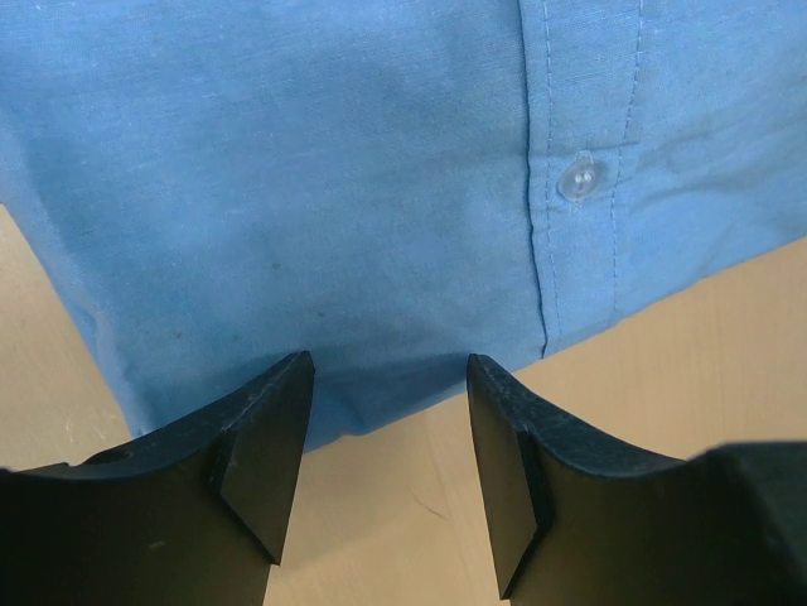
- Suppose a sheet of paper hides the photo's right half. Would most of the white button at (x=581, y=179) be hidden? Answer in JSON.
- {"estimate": "yes"}
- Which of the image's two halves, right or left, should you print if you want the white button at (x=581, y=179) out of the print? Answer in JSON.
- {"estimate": "left"}
